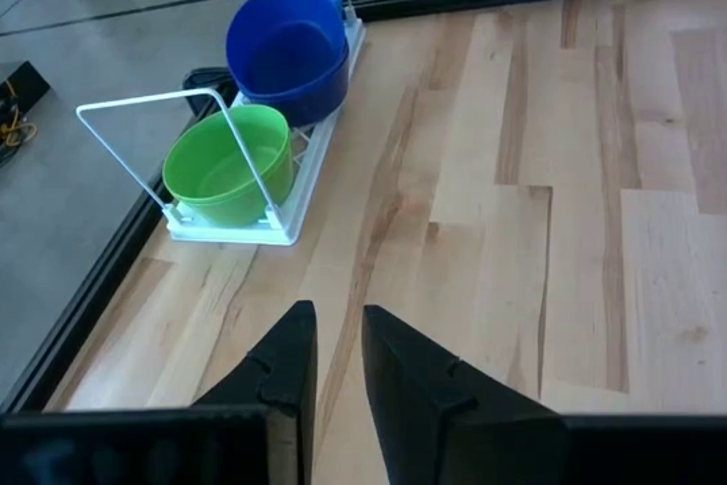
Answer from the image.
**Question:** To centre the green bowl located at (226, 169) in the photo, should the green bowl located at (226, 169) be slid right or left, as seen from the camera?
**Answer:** right

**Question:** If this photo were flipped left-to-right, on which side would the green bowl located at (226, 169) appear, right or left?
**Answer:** right

